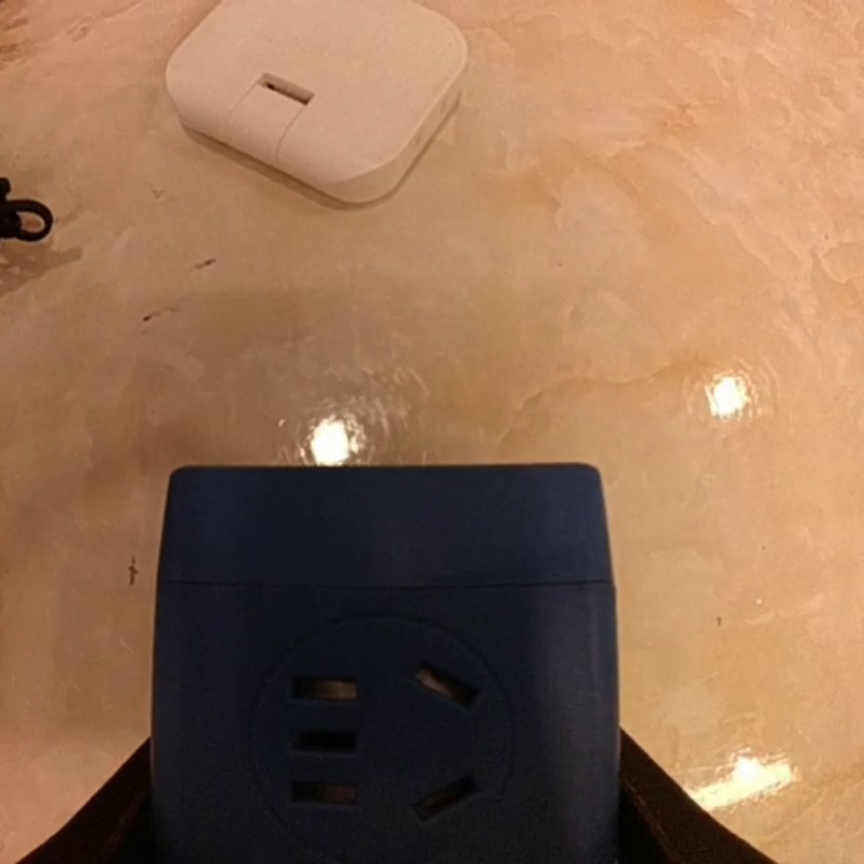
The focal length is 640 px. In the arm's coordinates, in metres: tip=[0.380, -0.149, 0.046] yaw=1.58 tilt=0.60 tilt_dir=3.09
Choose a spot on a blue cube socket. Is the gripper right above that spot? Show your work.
Blue cube socket: pixel (386, 661)
Spot straight below the gripper: (382, 747)
Error right in the image ≈ -0.001 m
Error up in the image ≈ 0.021 m
Image right, in the arm's axes = (cos(yaw), sin(yaw)) = (cos(1.58), sin(1.58)) = (-0.009, 1.000)
Image up, in the arm's axes = (-sin(yaw), cos(yaw)) = (-1.000, -0.009)
Move = error right × image right + error up × image up = -0.001 × (-0.009, 1.000) + 0.021 × (-1.000, -0.009) = (-0.021, -0.001) m
Target = tip + move = (0.380, -0.149) + (-0.021, -0.001) = (0.359, -0.150) m
Length of the move = √((-0.021)² + (-0.001)²) = 0.021 m
Lined up (within 0.02 m)? 0.021 ≥ 0.02, so no
